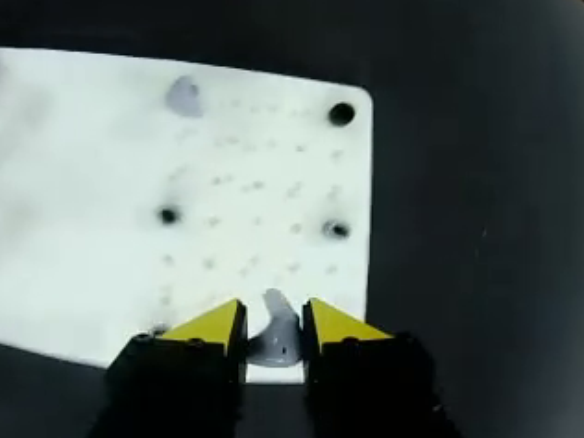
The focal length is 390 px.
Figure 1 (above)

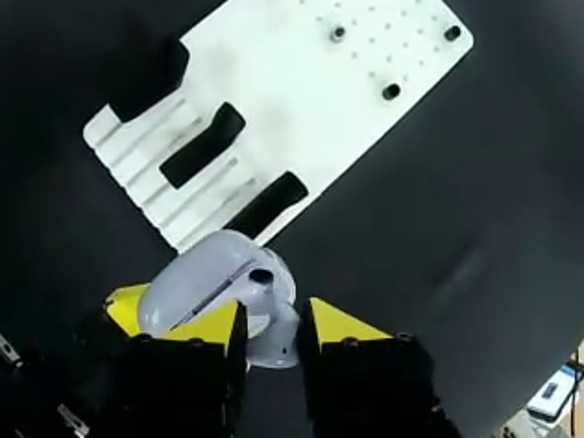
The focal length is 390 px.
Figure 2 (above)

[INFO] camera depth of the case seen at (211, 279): 11.4 cm.
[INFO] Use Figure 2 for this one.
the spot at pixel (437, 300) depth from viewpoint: 31.1 cm.
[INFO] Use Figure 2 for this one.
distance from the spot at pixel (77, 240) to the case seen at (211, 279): 22.5 cm.
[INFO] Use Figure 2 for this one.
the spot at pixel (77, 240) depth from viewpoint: 28.3 cm.
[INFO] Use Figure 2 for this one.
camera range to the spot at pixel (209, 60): 26.9 cm.
